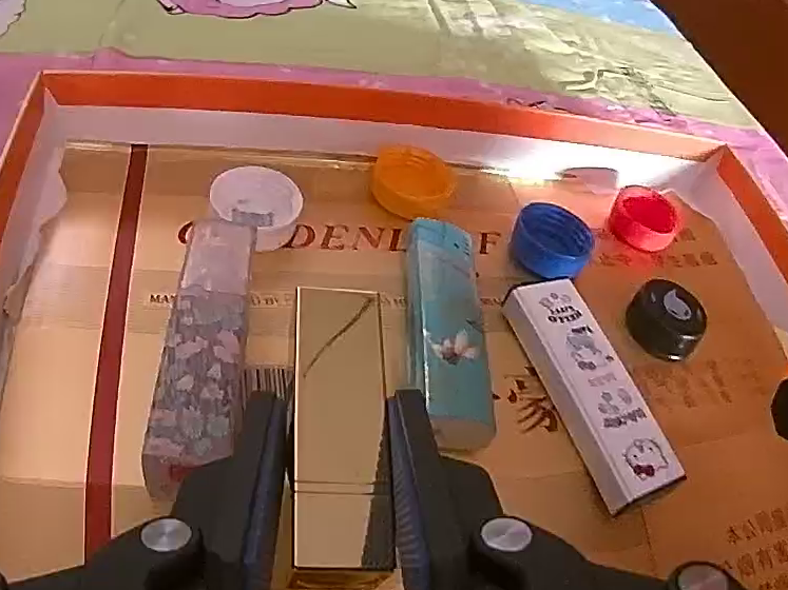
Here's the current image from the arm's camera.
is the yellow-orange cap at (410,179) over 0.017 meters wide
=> Yep.
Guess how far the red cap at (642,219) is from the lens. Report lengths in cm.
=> About 25.4 centimeters.
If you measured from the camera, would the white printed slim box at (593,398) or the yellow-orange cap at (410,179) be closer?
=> The white printed slim box.
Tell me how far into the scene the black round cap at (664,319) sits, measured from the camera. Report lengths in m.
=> About 0.200 meters.
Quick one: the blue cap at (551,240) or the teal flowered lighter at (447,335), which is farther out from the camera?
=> The blue cap.
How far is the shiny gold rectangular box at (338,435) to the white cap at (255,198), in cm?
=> About 10.8 centimeters.
